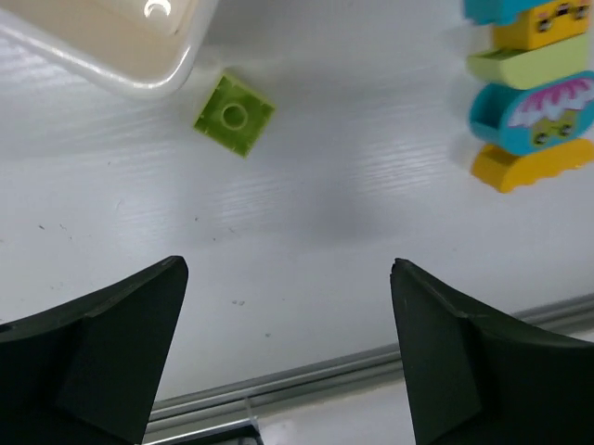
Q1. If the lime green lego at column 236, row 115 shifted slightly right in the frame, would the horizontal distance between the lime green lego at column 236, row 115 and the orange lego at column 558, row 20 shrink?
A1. yes

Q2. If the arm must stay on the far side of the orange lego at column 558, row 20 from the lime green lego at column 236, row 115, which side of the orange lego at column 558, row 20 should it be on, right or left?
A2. right

